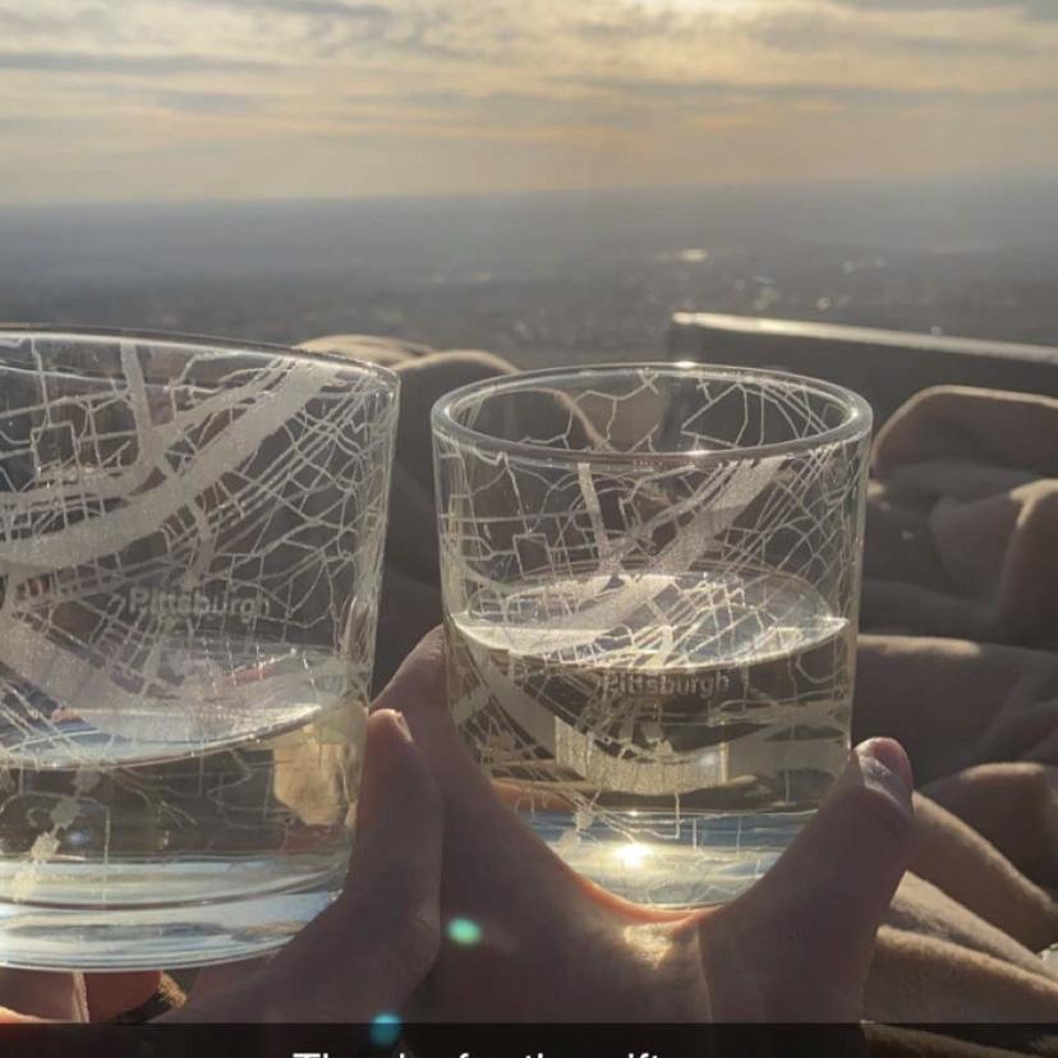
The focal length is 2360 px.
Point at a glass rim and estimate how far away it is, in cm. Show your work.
Pixel: (649, 459)
Opposite edges: (431, 417), (872, 417)
Span in the image = 872 - 431 = 441 px
Real span ≈ 8.3 cm
Distance = focal length · real span / span in the image = 2360 · 8.3 / 441 = 44.4 cm
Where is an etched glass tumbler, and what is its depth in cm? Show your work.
Pixel: (656, 608)
Opposite edges: (633, 367), (682, 904)
Span in the image = √((682 - 633)² + (904 - 367)²) = 539 px
Real span ≈ 10.1 cm
Distance = focal length · real span / span in the image = 2360 · 10.1 / 539 = 44.2 cm
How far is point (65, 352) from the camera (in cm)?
42.6
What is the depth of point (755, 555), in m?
0.44
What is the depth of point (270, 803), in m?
0.43
